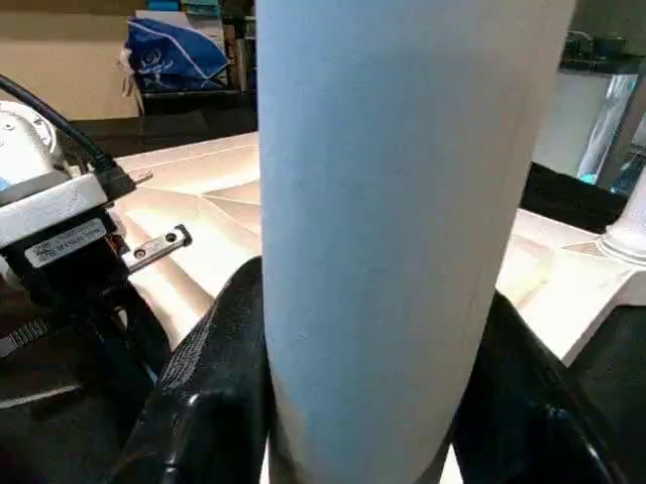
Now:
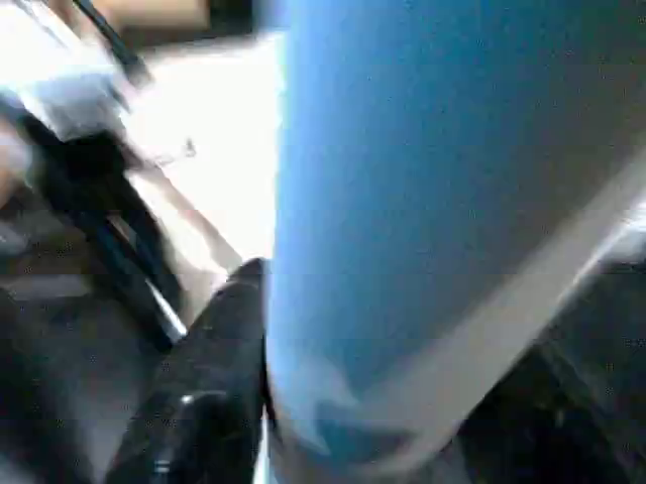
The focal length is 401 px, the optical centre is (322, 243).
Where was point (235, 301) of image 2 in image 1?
on the gripper
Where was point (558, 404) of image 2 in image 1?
on the gripper
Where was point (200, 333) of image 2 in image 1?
on the gripper
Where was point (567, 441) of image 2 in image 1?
on the gripper
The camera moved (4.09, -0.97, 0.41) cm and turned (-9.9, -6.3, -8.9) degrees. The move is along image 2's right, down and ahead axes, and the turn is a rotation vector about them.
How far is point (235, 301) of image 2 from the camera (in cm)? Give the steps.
Same point in image 1: it moves with the camera, so can't triangulate
Depth ≈ 7.9 cm
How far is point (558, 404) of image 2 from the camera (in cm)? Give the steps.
Same point in image 1: it moves with the camera, so can't triangulate
Depth ≈ 6.1 cm
